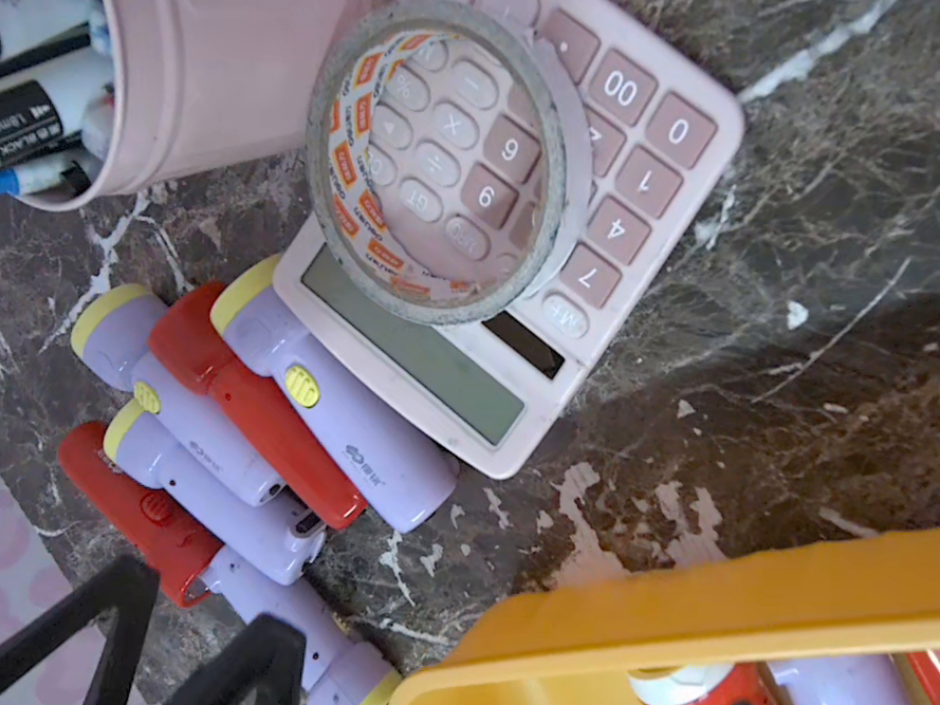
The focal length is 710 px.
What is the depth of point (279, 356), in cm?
30.8
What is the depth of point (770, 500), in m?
0.240
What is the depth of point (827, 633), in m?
0.187
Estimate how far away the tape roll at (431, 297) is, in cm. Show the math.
Physical size: about 9.2 cm
Edge pixels: (307, 162), (589, 162)
Apparent size = 589 - 307 = 282 px
Depth = focal length * physical size / apparent size = 710 * 9.2 / 282 = 23.2 cm
